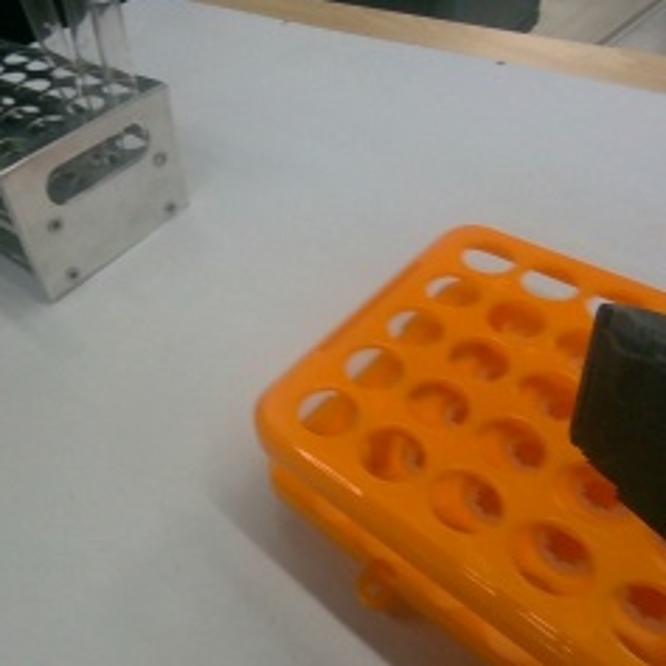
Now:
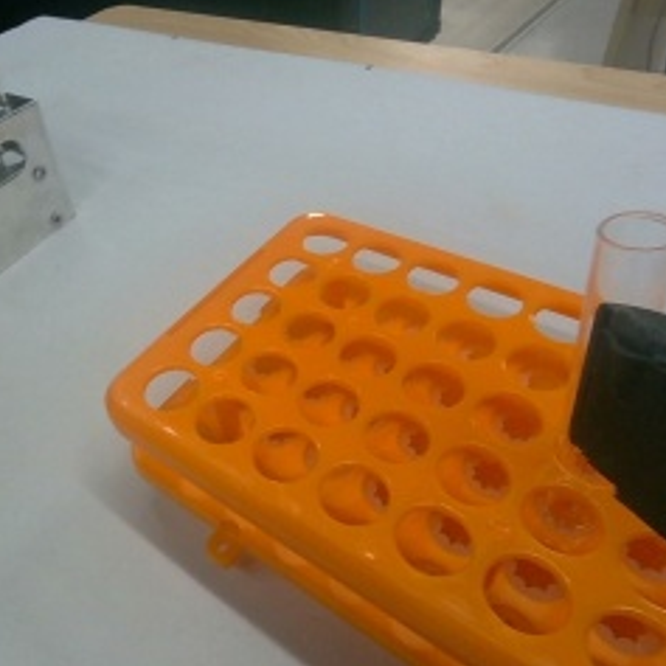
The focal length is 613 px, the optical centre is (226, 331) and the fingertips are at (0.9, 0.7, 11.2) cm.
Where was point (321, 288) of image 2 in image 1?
[487, 309]
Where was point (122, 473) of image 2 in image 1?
[252, 489]
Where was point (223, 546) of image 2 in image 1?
[373, 587]
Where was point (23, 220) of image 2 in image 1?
[140, 207]
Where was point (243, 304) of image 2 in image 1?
[399, 322]
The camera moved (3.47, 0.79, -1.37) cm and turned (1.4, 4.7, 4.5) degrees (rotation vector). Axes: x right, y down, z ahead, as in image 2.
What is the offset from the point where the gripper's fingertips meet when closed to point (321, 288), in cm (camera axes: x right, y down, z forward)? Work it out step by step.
Match in image 1: (487, 309)
Lens distortion: small
Without the rotation = (487, 309) rotated by (-1.4, -4.7, -4.5) degrees = (427, 307)
Disparity in x = 427 − 321 = 106 px
Pixels from centre = 427 − 226 = 201 px
Depth = (focal length × move right − pixels from centre × move ahead) ÷ disparity = (613 × 3.47 − 201 × (-1.37)) ÷ 106 = (2127.11 − (-275.37)) ÷ 106 = 2402.48 ÷ 106 = 22.7 cm
Right of the camera = (x − centre x) × depth ÷ focal length = (321 − 226) × 22.7 ÷ 613 = 3.5 cm
Down from the camera = (y − centre y) × depth ÷ focal length = (288 − 331) × 22.7 ÷ 613 = -1.6 cm
Offset = (right, down, depth) − fingertips = (3.5, -1.6, 22.7) − (0.9, 0.7, 11.2) = (2.6, -2.3, 11.5) cm
Would the fingertips close on that exact spot? no
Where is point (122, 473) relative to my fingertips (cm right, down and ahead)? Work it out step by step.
Match in image 1: (252, 489)
Lens distortion: small
Without the rotation = (252, 489) rotated by (-1.4, -4.7, -4.5) degrees = (215, 504)
Disparity in x = 215 − 122 = 93 px
Pixels from centre = 215 − 226 = -11 px
Depth = (focal length × move right − pixels from centre × move ahead) ÷ disparity = (613 × 3.47 − (-11) × (-1.37)) ÷ 93 = (2127.11 − 15.07) ÷ 93 = 2112.04 ÷ 93 = 22.7 cm
Right of the camera = (x − centre x) × depth ÷ focal length = (122 − 226) × 22.7 ÷ 613 = -3.9 cm
Down from the camera = (y − centre y) × depth ÷ focal length = (473 − 331) × 22.7 ÷ 613 = 5.3 cm
Offset = (right, down, depth) − fingertips = (-3.9, 5.3, 22.7) − (0.9, 0.7, 11.2) = (-4.8, 4.6, 11.5) cm
Would the fingertips close on that exact spot? no
